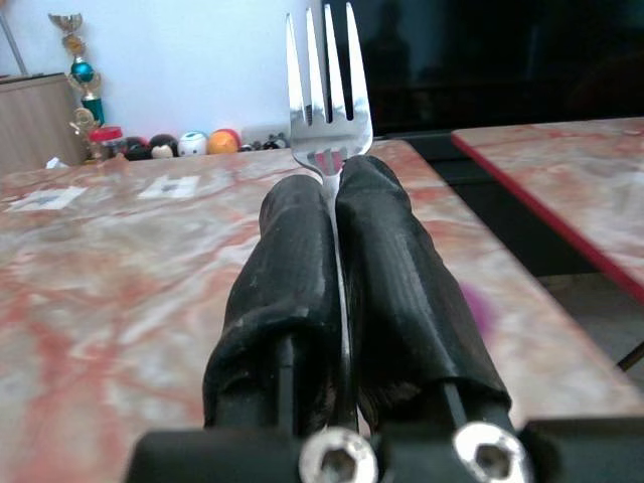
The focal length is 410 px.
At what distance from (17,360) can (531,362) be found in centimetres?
38.9

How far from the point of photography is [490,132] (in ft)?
3.00

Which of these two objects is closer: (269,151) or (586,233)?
(586,233)

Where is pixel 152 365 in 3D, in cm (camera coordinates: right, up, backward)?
(-12.8, -9.7, -30.6)

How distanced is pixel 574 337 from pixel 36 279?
0.51 meters

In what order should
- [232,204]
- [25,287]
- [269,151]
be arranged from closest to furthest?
[25,287] → [232,204] → [269,151]

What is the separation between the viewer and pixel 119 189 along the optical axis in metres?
0.68

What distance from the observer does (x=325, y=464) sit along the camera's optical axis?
5.8 cm

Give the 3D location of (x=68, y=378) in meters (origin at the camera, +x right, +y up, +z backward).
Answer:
(-0.186, -0.104, -0.299)

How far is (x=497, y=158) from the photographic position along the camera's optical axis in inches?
28.40

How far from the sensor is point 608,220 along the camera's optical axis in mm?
471

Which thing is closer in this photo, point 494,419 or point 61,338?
point 494,419

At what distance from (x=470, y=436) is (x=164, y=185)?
2.301 feet

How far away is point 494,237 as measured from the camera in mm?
453

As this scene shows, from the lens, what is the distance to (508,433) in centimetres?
6.3

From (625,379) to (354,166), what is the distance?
28.3 centimetres

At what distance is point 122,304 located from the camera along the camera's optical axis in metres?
0.38
